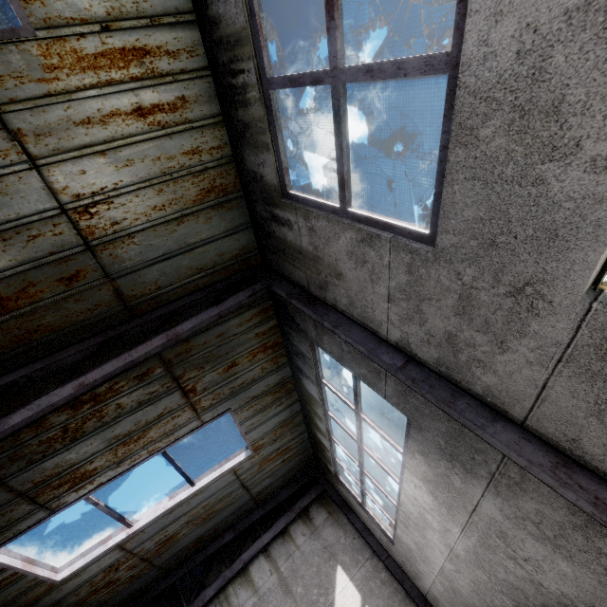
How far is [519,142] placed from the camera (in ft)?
5.17

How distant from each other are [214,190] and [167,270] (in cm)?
134

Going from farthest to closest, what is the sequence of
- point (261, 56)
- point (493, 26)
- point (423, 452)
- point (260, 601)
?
point (260, 601) → point (423, 452) → point (261, 56) → point (493, 26)

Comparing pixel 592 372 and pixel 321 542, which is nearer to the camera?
pixel 592 372

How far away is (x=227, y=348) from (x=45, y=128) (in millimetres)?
3871

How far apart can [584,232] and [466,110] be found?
35.5 inches

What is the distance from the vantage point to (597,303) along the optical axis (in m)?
1.68

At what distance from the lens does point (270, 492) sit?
362 inches

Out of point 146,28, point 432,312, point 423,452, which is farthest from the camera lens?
point 423,452

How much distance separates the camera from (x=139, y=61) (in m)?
3.21

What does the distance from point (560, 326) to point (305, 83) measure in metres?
2.65

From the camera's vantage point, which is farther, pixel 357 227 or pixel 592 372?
pixel 357 227

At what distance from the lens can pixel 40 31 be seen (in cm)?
277

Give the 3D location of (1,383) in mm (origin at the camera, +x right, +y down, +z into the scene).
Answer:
(-3769, 1000, 3787)

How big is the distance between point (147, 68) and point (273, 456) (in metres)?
8.46

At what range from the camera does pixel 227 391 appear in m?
6.19

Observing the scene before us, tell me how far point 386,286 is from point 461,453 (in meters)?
2.04

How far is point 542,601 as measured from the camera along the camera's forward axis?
135 inches

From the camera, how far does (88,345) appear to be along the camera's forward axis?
4121 mm

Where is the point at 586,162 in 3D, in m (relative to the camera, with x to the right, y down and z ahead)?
(1.32, -0.66, 1.41)

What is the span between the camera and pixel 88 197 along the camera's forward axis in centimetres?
352

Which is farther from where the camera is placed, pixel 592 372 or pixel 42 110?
pixel 42 110

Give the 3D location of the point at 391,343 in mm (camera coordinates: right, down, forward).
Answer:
(963, 443, 3332)
